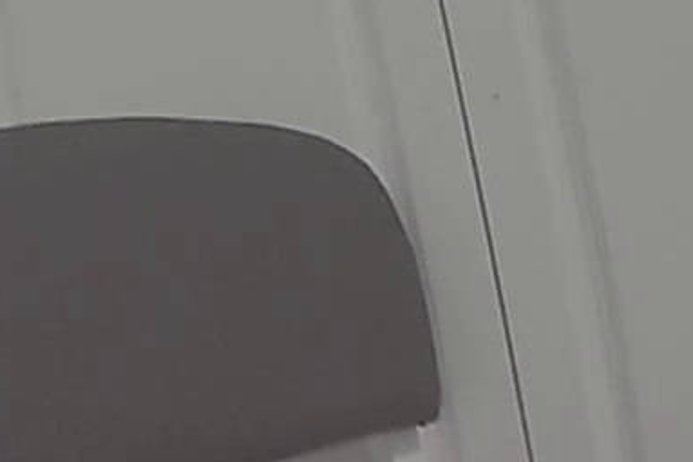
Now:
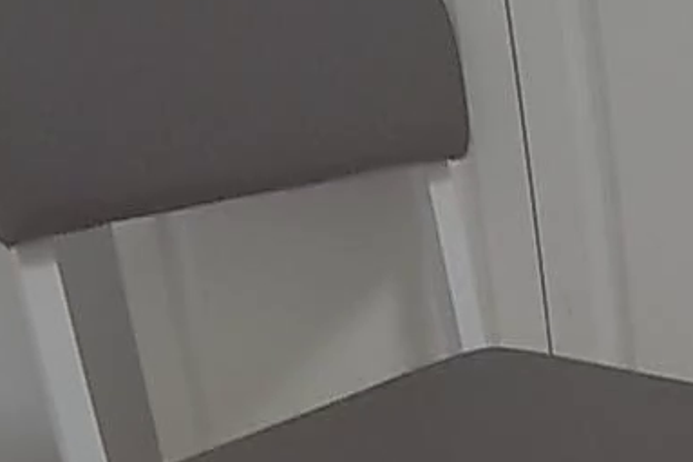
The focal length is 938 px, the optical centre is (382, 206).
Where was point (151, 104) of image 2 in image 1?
out of view
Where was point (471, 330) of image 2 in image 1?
out of view
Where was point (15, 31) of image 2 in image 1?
out of view
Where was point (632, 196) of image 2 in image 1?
[660, 453]
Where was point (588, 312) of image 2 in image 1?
out of view
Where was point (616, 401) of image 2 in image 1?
out of view
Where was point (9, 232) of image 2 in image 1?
out of view
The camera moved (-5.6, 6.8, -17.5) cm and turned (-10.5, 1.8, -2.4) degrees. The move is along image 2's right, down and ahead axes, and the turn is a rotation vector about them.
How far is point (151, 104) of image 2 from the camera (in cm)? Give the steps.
Match in image 1: out of view, so can't triangulate
Depth ≈ 60.7 cm
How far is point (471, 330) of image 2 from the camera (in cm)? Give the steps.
Match in image 1: out of view, so can't triangulate
Depth ≈ 77.8 cm
